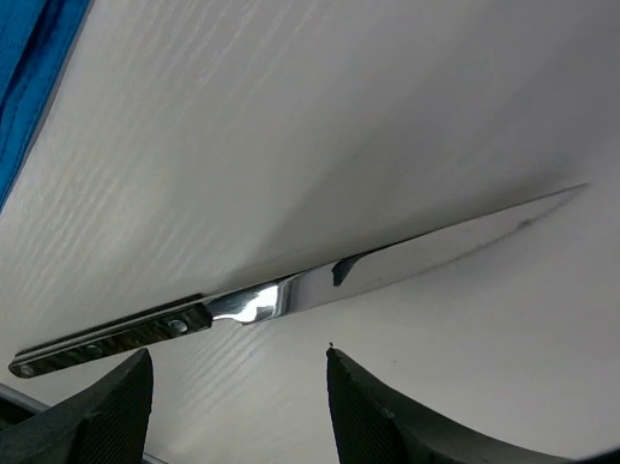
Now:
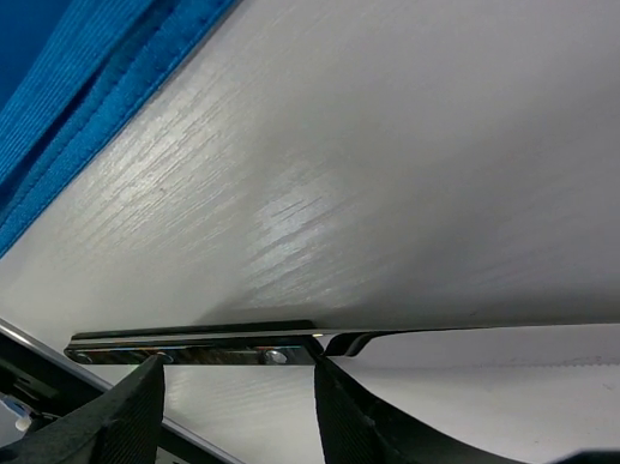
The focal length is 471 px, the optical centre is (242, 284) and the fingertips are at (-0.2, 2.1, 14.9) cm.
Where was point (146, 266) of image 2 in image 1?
[72, 281]
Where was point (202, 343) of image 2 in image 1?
[125, 331]
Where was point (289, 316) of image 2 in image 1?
[184, 293]
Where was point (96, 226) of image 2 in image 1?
[27, 252]
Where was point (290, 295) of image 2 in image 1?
[187, 273]
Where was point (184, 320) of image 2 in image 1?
[105, 318]
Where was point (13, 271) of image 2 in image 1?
out of view
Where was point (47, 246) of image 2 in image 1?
out of view
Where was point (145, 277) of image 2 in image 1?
[73, 292]
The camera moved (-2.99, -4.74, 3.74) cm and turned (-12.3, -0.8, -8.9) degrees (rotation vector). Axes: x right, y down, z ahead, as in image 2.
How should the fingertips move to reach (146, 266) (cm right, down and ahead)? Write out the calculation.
In image 1: (72, 281)
Lens distortion: small
Corrected for the turn = (72, 281) rotated by (12.3, 0.8, 8.9) degrees = (85, 152)
Disparity in y = 152 - 266 = -114 px
Pixels from centre = 152 - 284 = -132 px
Depth = (focal length · move down - pixels from centre · move ahead) / disparity = (471 · (-4.74) - (-132) · 3.74) / (-114) = (-2232.54 - (-493.68)) / (-114) = -1738.86 / (-114) = 15.3 cm
Right of the camera = (x - centre x) · depth / focal length = (146 - 242) · 15.3 / 471 = -3.1 cm
Down from the camera = (y - centre y) · depth / focal length = (266 - 284) · 15.3 / 471 = -0.6 cm
Offset = (right, down, depth) - fingertips = (-3.1, -0.6, 15.3) - (-0.2, 2.1, 14.9) = (-2.9, -2.7, 0.4) cm
Would closing now pinch that exact spot? no
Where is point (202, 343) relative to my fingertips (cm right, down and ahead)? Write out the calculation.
In image 1: (125, 331)
Lens distortion: small
Corrected for the turn = (125, 331) rotated by (12.3, 0.8, 8.9) degrees = (133, 212)
Disparity in y = 212 - 343 = -131 px
Pixels from centre = 212 - 284 = -72 px
Depth = (focal length · move down - pixels from centre · move ahead) / disparity = (471 · (-4.74) - (-72) · 3.74) / (-131) = (-2232.54 - (-269.28)) / (-131) = -1963.26 / (-131) = 15.0 cm
Right of the camera = (x - centre x) · depth / focal length = (202 - 242) · 15.0 / 471 = -1.3 cm
Down from the camera = (y - centre y) · depth / focal length = (343 - 284) · 15.0 / 471 = 1.9 cm
Offset = (right, down, depth) - fingertips = (-1.3, 1.9, 15.0) - (-0.2, 2.1, 14.9) = (-1.1, -0.2, 0.1) cm
Would closing now pinch that exact spot? yes
